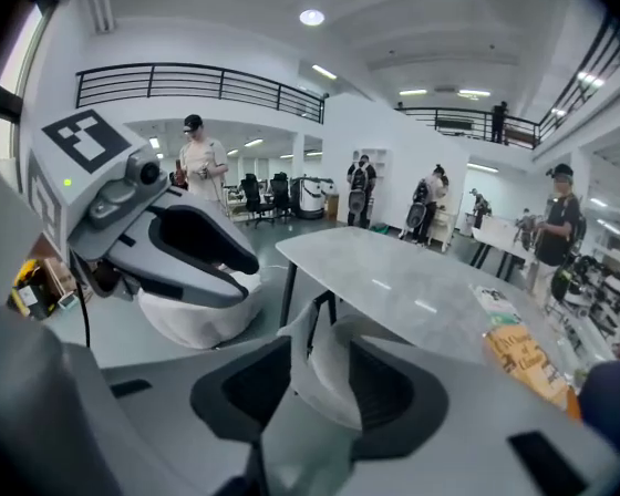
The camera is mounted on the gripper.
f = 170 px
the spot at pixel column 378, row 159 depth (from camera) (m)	3.32
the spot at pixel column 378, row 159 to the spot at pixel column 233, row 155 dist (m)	5.09
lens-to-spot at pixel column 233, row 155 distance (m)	5.48
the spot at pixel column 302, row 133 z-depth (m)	3.83
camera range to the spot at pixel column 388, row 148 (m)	3.09
